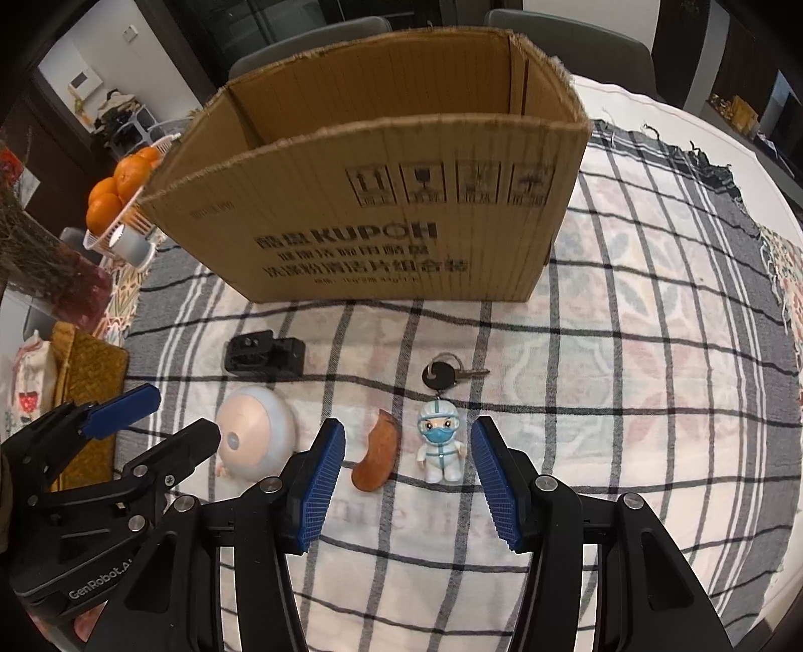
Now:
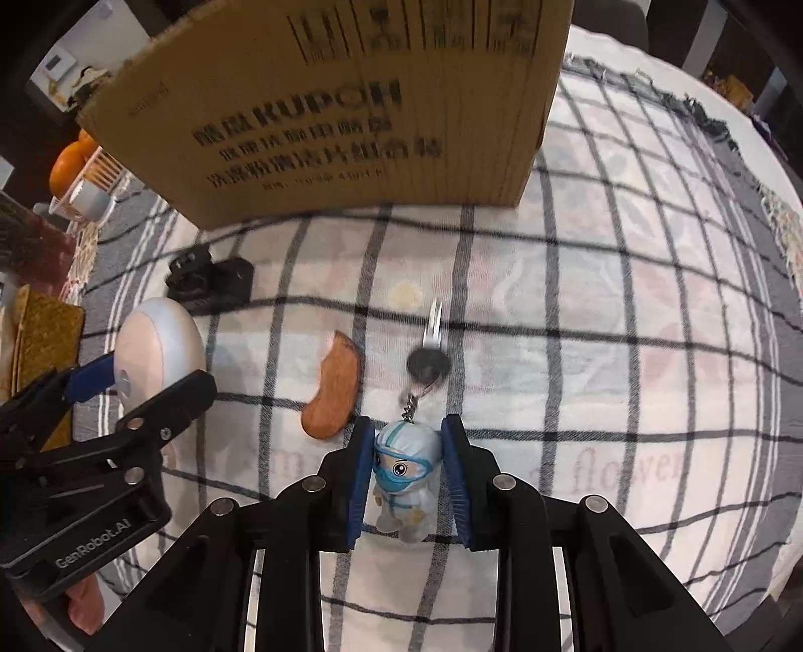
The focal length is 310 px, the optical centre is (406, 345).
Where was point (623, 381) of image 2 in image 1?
[608, 445]
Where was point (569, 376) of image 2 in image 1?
[561, 444]
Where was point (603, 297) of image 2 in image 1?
[594, 376]
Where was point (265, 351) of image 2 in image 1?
[318, 418]
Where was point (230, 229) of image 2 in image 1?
[280, 305]
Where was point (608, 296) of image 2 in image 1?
[599, 376]
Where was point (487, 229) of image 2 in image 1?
[501, 322]
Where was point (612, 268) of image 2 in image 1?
[605, 350]
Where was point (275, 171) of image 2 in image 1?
[327, 272]
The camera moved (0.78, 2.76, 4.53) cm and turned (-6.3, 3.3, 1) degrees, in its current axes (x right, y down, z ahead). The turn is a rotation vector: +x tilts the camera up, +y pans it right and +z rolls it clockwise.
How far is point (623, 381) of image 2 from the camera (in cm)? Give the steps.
Same point in image 1: (608, 445)
Lens distortion: too large to triangulate
Depth ≈ 14.4 cm
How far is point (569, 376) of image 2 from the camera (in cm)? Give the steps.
Same point in image 1: (561, 444)
Lens distortion: too large to triangulate
Depth ≈ 14.9 cm
